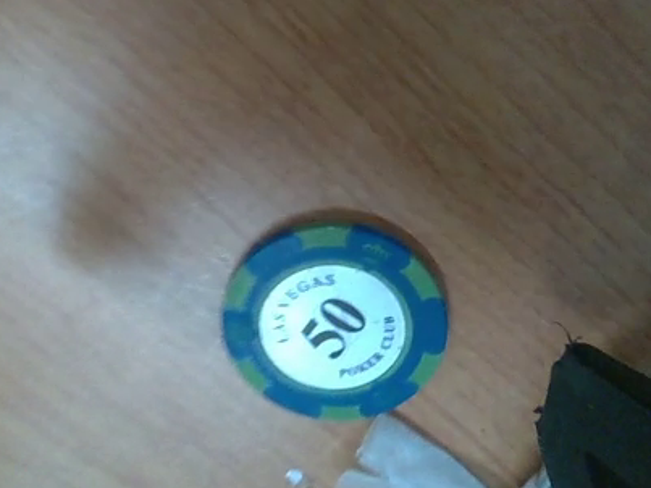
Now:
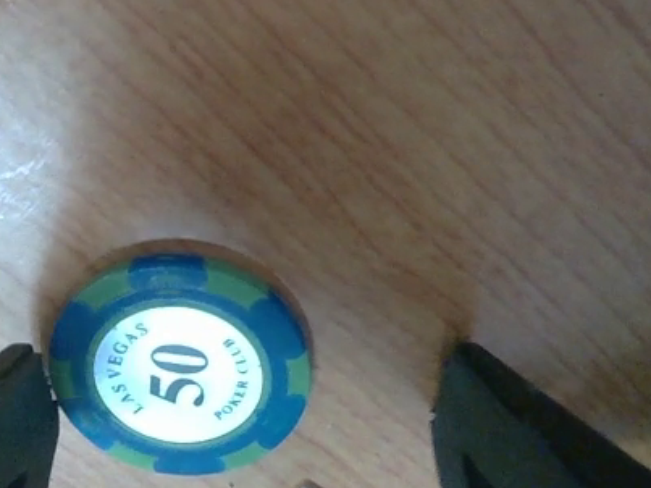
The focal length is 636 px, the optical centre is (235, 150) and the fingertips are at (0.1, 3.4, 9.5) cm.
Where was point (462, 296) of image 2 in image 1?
[527, 231]
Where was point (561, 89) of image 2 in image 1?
[607, 44]
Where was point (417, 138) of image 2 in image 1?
[485, 88]
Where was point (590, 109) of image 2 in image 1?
[634, 60]
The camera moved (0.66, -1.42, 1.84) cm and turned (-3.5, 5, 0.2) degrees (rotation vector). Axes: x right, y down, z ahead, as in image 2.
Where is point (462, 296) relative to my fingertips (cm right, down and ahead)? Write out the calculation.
Match in image 1: (527, 231)
Lens distortion: small
Corrected for the turn = (527, 231) rotated by (3.5, -5, -0.2) degrees = (461, 189)
Shift in y = 189 - 296 = -107 px
Pixels from centre = 189 - 150 = 39 px
Depth = (focal length × move down - pixels from centre × move ahead) / shift = (636 × (-1.42) - 39 × 1.84) / (-107) = (-903.12 - 71.76) / (-107) = -974.88 / (-107) = 9.1 cm
Right of the camera = (x - centre x) × depth / focal length = (462 - 235) × 9.1 / 636 = 3.2 cm
Down from the camera = (y - centre y) × depth / focal length = (296 - 150) × 9.1 / 636 = 2.1 cm
From the fingertips = (right, down, depth) - fingertips = (3.2, 2.1, 9.1) - (0.1, 3.4, 9.5) = (3.1, -1.3, -0.4) cm
If I closed now, would that point be between the fingertips? maybe
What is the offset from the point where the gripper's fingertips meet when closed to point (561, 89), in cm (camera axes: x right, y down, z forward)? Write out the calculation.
Match in image 1: (607, 44)
Lens distortion: small
Corrected for the turn = (607, 44) rotated by (3.5, -5, -0.2) degrees = (539, 8)
Shift in y = 8 - 89 = -81 px
Pixels from centre = 8 - 150 = -142 px
Depth = (focal length × move down - pixels from centre × move ahead) / shift = (636 × (-1.42) - (-142) × 1.84) / (-81) = (-903.12 - (-261.28)) / (-81) = -641.84 / (-81) = 7.9 cm
Right of the camera = (x - centre x) × depth / focal length = (561 - 235) × 7.9 / 636 = 4.0 cm
Down from the camera = (y - centre y) × depth / focal length = (89 - 150) × 7.9 / 636 = -0.8 cm
From the fingertips = (right, down, depth) - fingertips = (4.0, -0.8, 7.9) - (0.1, 3.4, 9.5) = (3.9, -4.2, -1.6) cm
If I closed now, would that point be between the fingertips? no
